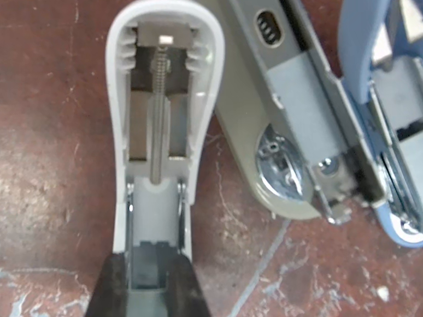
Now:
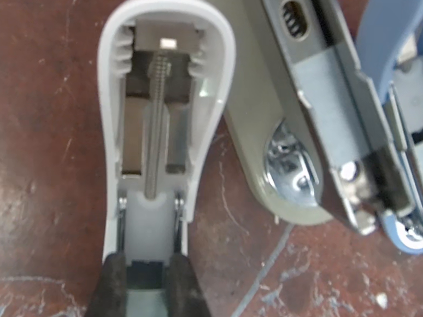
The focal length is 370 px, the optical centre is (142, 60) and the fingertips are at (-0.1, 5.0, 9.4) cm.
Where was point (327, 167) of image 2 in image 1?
[305, 164]
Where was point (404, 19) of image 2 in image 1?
[368, 24]
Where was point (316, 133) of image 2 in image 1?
[292, 132]
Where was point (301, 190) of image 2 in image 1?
[293, 186]
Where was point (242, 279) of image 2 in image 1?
[242, 272]
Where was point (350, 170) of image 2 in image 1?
[328, 165]
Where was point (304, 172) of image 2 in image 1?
[294, 169]
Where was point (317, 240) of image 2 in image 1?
[314, 235]
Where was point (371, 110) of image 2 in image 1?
[342, 109]
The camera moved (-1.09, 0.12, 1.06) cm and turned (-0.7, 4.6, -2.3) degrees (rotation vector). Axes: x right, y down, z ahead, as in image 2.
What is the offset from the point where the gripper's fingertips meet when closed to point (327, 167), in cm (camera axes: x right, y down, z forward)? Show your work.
Match in image 1: (305, 164)
Lens distortion: small
Without the rotation = (305, 164) rotated by (0.7, -4.6, 2.3) degrees = (266, 162)
Parallax in x = 266 - 327 = -61 px
Pixels from centre = 266 - 142 = 124 px
Depth = (focal length × move right - pixels from centre × move ahead) / parallax = (370 × (-1.09) - 124 × 1.06) / (-61) = (-403.3 - 131.44) / (-61) = -534.74 / (-61) = 8.8 cm
Right of the camera = (x - centre x) × depth / focal length = (327 - 142) × 8.8 / 370 = 4.4 cm
Down from the camera = (y - centre y) × depth / focal length = (167 - 60) × 8.8 / 370 = 2.5 cm
From the fingertips = (right, down, depth) - fingertips = (4.4, 2.5, 8.8) - (-0.1, 5.0, 9.4) = (4.5, -2.5, -0.6) cm
If I closed now, would that point be between the fingertips? no
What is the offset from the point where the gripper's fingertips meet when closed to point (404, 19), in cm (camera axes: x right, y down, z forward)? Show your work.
Match in image 1: (368, 24)
Lens distortion: small
Without the rotation = (368, 24) rotated by (0.7, -4.6, 2.3) degrees = (331, 29)
Parallax in x = 331 - 404 = -73 px
Pixels from centre = 331 - 142 = 189 px
Depth = (focal length × move right - pixels from centre × move ahead) / parallax = (370 × (-1.09) - 189 × 1.06) / (-73) = (-403.3 - 200.34) / (-73) = -603.64 / (-73) = 8.3 cm
Right of the camera = (x - centre x) × depth / focal length = (404 - 142) × 8.3 / 370 = 5.9 cm
Down from the camera = (y - centre y) × depth / focal length = (19 - 60) × 8.3 / 370 = -0.9 cm
From the fingertips = (right, down, depth) - fingertips = (5.9, -0.9, 8.3) - (-0.1, 5.0, 9.4) = (6.0, -5.9, -1.1) cm
If I closed now, would that point be between the fingertips? no
